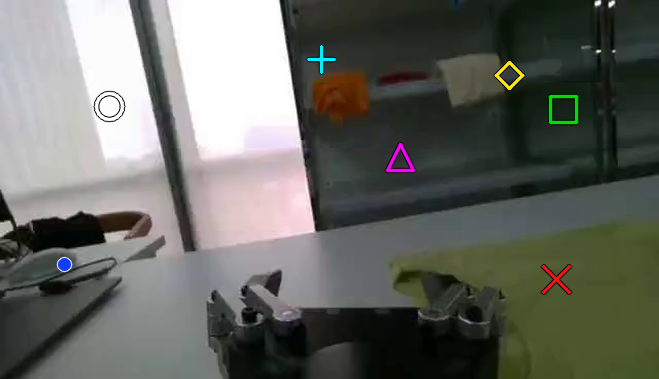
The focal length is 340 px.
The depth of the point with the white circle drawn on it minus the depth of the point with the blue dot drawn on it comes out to 104 cm.
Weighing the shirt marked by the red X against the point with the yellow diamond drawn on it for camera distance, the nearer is the shirt marked by the red X.
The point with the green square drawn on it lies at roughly 146 cm from the camera.
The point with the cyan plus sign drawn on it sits 146 cm from the camera.
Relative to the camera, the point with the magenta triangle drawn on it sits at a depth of 151 cm.
